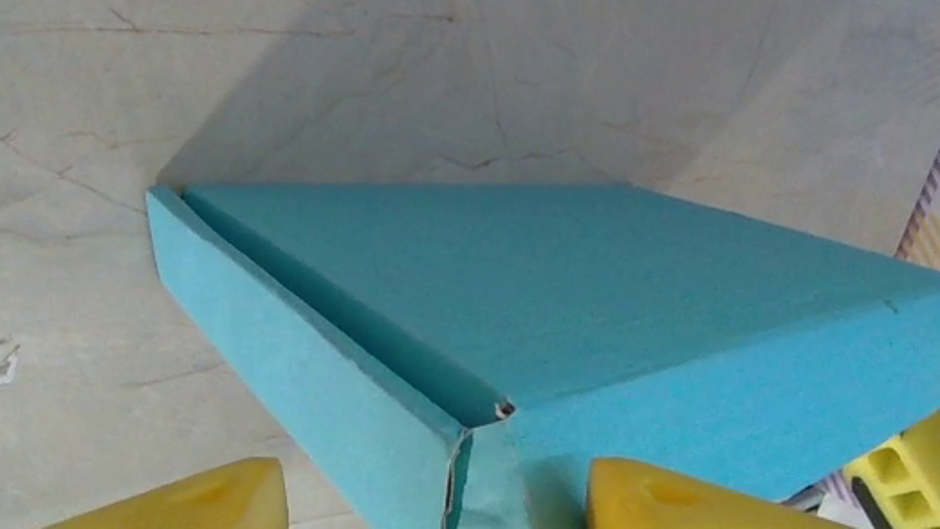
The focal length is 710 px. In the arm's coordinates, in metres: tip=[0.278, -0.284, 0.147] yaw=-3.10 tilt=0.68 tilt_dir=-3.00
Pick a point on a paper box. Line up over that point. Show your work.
Paper box: at (457, 343)
Spot straight below the gripper: (415, 479)
Gap right in the picture: about 0.015 m
Gap up in the picture: about 0.010 m
Picture right, in the arm's axes = (cos(yaw), sin(yaw)) = (cos(-3.10), sin(-3.10)) = (-0.999, -0.042)
Picture up, in the arm's axes = (-sin(yaw), cos(yaw)) = (0.042, -0.999)
Move = gap right * picture right + gap up * picture up = 0.015 * (-0.999, -0.042) + 0.010 * (0.042, -0.999) = (-0.015, -0.011) m
Target = tip + move = (0.278, -0.284) + (-0.015, -0.011) = (0.263, -0.295) m
Length of the move = sqrt((-0.015)^2 + (-0.011)^2) = 0.019 m
Lined up before moving (within 0.02 m)? 0.019 < 0.02, so yes
